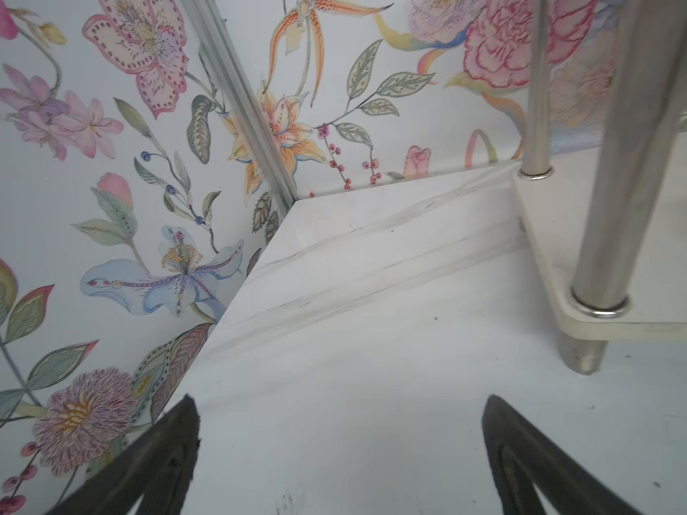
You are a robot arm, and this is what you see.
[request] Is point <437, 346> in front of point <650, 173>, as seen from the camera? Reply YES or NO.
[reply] NO
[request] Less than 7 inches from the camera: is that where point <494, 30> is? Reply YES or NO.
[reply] NO
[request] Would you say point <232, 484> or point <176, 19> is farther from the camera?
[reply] Point <176, 19>
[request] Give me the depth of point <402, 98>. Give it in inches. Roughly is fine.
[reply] 19 inches
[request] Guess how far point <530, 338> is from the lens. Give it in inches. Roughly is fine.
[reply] 10 inches
